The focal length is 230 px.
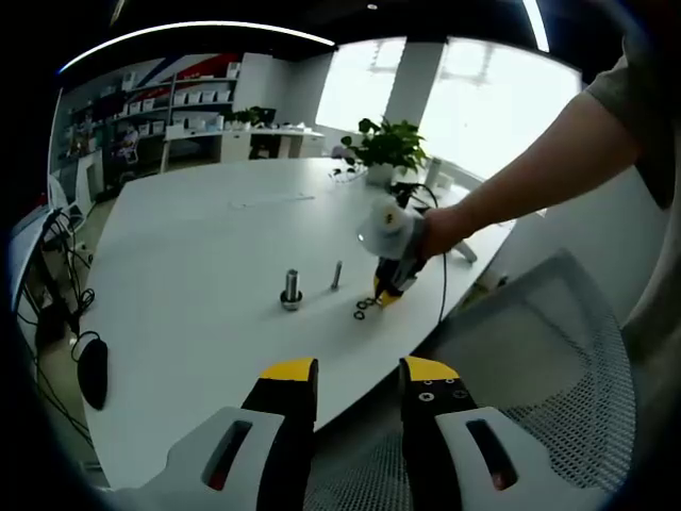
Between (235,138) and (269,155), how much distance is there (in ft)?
4.368

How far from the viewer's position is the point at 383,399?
0.877 ft

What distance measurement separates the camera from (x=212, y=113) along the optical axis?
3.525 meters

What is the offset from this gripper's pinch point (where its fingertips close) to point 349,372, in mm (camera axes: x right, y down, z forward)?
(-7, 103, 159)

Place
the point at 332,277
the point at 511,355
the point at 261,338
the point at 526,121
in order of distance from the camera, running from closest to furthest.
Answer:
1. the point at 511,355
2. the point at 261,338
3. the point at 332,277
4. the point at 526,121

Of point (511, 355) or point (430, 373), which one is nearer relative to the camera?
point (430, 373)

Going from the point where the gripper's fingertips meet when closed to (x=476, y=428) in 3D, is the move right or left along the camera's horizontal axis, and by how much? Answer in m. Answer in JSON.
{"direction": "right", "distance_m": 0.042}

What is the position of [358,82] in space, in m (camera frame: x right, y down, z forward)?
(0.023, -3.086, 3.037)

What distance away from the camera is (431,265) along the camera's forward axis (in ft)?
1.868

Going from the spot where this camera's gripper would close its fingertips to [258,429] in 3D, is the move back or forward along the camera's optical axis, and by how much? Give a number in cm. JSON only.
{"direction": "back", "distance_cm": 7.3}

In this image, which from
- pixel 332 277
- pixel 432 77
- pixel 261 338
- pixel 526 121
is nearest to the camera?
pixel 261 338

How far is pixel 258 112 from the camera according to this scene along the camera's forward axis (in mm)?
2876

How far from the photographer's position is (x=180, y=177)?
0.718 meters

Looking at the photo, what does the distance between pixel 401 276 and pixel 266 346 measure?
0.731 ft

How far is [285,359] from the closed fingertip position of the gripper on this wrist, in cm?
19.7

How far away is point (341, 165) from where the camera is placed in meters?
1.330

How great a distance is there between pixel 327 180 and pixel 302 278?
0.688m

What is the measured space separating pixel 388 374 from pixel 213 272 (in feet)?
1.167

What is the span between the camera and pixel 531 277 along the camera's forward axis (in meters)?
0.288

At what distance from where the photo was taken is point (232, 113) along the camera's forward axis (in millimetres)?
2546

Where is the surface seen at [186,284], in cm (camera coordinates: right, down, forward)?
(-30.6, 4.5, 32.0)

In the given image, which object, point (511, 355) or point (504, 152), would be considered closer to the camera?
point (511, 355)

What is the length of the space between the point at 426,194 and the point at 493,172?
1589 millimetres

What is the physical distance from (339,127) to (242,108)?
2.660m

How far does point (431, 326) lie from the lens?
39.0cm

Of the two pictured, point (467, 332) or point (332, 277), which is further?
point (332, 277)

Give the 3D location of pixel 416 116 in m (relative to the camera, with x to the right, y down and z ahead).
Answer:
(0.771, -1.846, 2.411)
